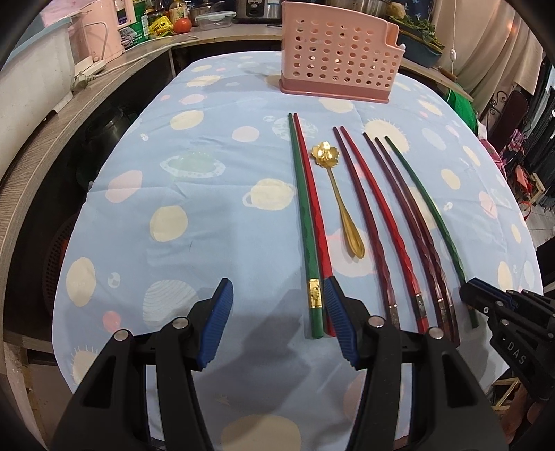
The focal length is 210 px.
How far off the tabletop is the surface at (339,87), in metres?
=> The surface at (339,87) is 0.016 m above the tabletop.
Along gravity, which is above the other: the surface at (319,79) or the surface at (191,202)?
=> Of the surface at (319,79) and the surface at (191,202), the surface at (319,79) is higher.
